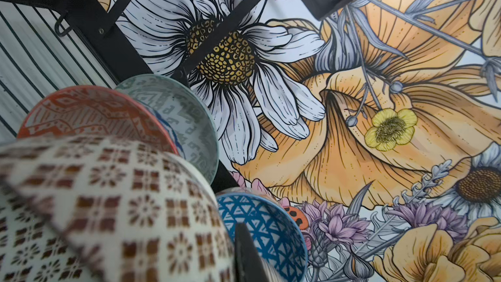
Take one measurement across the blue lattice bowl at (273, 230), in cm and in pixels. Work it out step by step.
True size ≈ 10.0 cm
Edge pixels: (221, 191), (306, 267)
Size in pixels = √((306 - 221)² + (267 - 191)²) = 114 px
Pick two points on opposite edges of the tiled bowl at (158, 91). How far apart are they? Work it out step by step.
True size ≈ 9.3 cm
Edge pixels: (138, 75), (218, 155)
Size in pixels = √((218 - 138)² + (155 - 75)²) = 113 px
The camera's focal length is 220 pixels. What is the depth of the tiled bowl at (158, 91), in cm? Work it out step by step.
Depth = focal length · true size / size in pixels = 220 · 9.3 / 113 = 18.1 cm
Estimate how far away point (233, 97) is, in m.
0.328
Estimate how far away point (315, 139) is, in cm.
32.2
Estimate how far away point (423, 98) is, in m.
0.279
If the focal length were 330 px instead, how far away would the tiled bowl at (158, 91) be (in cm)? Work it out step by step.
Depth = focal length · true size / size in pixels = 330 · 9.3 / 113 = 27.2 cm
